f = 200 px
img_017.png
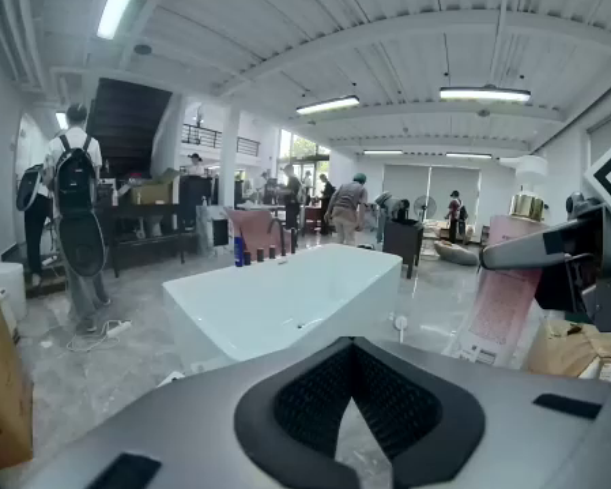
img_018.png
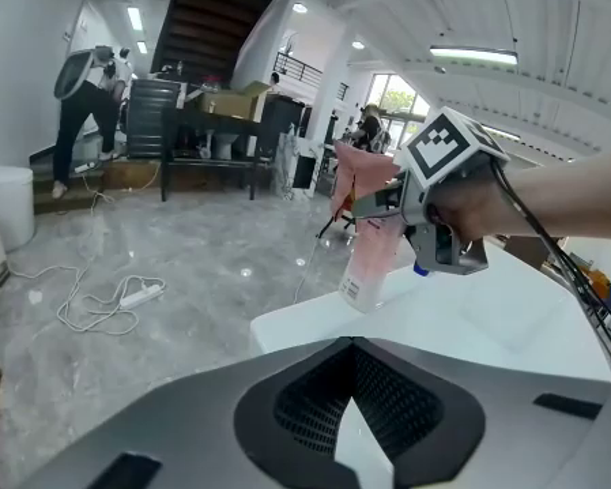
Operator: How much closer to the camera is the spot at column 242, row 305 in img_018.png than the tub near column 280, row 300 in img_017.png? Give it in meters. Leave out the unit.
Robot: 0.41
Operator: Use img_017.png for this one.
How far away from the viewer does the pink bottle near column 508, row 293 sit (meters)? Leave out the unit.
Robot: 0.14
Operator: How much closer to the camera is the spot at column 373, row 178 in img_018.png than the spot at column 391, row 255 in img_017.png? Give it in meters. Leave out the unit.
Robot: 0.35
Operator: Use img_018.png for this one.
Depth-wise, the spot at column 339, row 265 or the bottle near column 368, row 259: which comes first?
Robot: bottle near column 368, row 259
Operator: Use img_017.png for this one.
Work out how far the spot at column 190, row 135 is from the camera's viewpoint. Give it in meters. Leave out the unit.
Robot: 7.91
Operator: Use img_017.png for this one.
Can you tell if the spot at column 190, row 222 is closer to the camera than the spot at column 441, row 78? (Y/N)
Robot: N
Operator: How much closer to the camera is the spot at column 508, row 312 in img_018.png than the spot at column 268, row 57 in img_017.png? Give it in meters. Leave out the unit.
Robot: 1.43
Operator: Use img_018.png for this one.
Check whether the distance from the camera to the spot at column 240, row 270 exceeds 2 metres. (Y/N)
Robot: N
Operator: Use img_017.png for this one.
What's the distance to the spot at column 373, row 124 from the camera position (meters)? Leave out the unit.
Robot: 4.13
